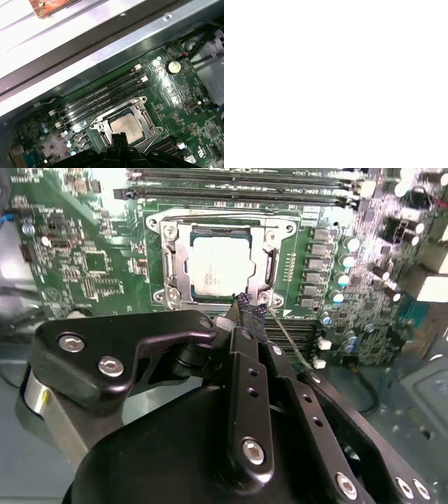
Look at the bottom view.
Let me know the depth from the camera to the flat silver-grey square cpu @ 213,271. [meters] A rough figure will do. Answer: 0.20m
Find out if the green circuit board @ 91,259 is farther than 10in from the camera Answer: no
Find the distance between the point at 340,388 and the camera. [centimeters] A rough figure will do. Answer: 23cm
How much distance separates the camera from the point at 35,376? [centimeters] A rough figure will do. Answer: 7cm
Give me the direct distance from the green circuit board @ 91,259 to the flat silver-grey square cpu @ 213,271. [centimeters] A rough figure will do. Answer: 9cm
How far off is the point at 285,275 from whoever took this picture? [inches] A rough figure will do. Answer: 8in
